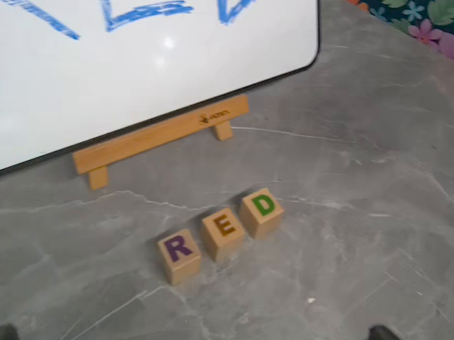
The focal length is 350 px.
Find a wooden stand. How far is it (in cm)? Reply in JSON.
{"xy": [93, 160], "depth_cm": 33.6}
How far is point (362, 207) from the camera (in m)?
0.376
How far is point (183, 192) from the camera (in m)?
0.375
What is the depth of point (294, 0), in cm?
42.1
